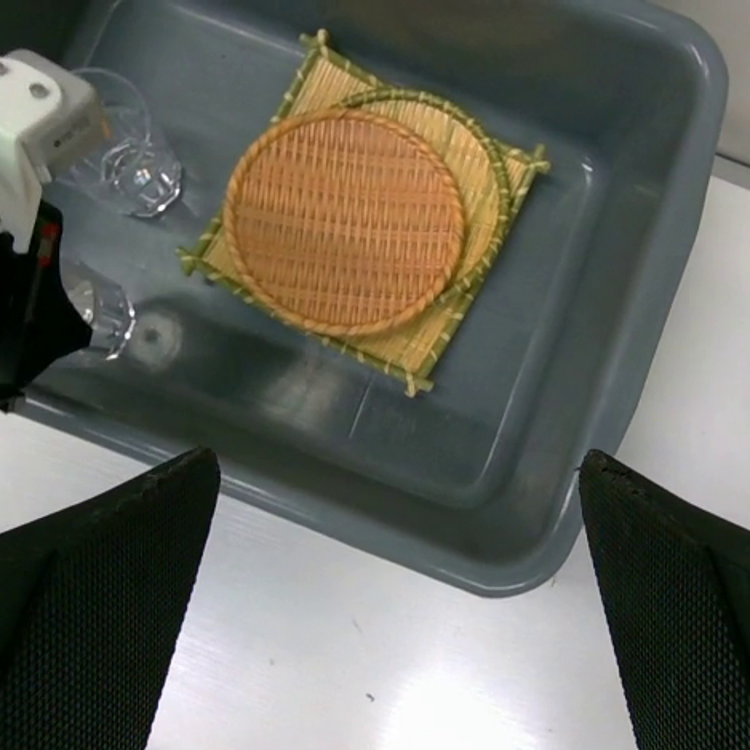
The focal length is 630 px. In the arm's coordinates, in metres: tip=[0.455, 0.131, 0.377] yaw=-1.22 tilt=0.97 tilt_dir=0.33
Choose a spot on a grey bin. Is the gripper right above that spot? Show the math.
Grey bin: at (448, 483)
Where the gripper would land: (401, 446)
Gap right in the picture ~ 0.037 m
Gap up in the picture ~ -0.029 m
Picture right, in the arm's axes = (cos(yaw), sin(yaw)) = (cos(-1.22), sin(-1.22)) = (0.344, -0.939)
Picture up, in the arm's axes = (-sin(yaw), cos(yaw)) = (0.939, 0.344)
Move = gap right * picture right + gap up * picture up = 0.037 * (0.344, -0.939) + (-0.029) * (0.939, 0.344) = (-0.015, -0.045) m
Goal = tip + move = (0.455, 0.131) + (-0.015, -0.045) = (0.440, 0.086) m
Length of the move = sqrt((-0.015)**2 + (-0.045)**2) = 0.047 m
Lined up (within 0.02 m)? 0.047 >= 0.02, so no
